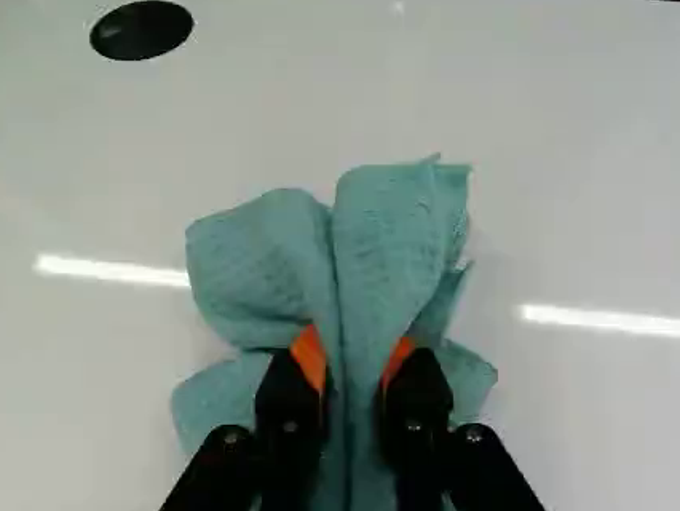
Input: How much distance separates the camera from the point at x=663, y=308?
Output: 21 centimetres
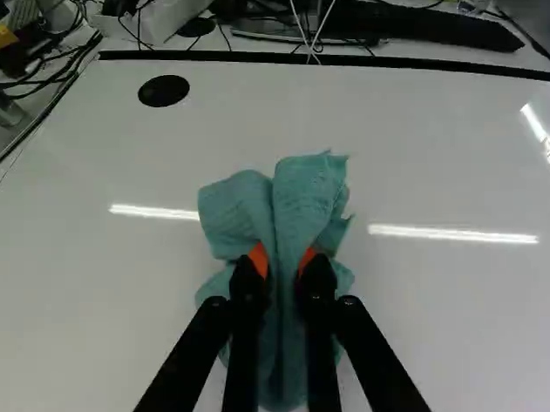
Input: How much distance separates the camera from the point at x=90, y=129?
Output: 33 centimetres
